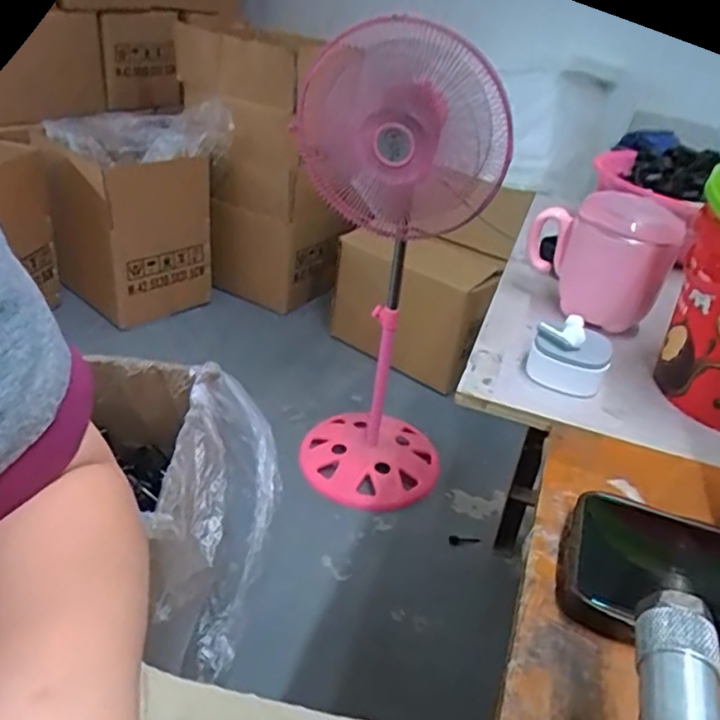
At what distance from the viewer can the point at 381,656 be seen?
1.090 meters

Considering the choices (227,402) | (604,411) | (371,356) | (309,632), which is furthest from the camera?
(371,356)

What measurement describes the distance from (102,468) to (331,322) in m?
1.582

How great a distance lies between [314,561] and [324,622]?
0.107 metres

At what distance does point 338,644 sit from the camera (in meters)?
1.129

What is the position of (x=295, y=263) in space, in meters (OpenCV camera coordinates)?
(-0.198, -0.294, 1.964)

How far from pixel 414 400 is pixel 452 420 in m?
0.134

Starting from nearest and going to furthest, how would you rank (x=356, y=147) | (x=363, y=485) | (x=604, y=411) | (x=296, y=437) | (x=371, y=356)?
(x=604, y=411), (x=356, y=147), (x=363, y=485), (x=296, y=437), (x=371, y=356)

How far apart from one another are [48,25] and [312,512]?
1684 millimetres

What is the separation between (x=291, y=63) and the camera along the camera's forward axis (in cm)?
165.1

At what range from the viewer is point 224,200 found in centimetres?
186.0

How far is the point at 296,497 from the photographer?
1.324 meters

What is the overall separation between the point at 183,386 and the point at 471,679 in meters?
0.639

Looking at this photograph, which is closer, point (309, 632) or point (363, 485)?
point (309, 632)

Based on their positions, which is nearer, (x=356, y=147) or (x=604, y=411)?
(x=604, y=411)

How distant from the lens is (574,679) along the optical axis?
0.261 m

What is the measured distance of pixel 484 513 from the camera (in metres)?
1.308

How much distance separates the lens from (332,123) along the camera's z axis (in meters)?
1.029

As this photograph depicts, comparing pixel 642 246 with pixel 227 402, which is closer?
pixel 642 246

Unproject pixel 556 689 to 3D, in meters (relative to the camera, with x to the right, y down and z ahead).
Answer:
(0.078, 0.132, 0.257)

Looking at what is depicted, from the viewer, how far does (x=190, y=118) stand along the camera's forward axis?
1778 millimetres

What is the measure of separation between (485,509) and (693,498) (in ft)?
3.277

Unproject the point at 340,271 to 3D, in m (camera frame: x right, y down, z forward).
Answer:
(-0.054, -0.246, 1.781)
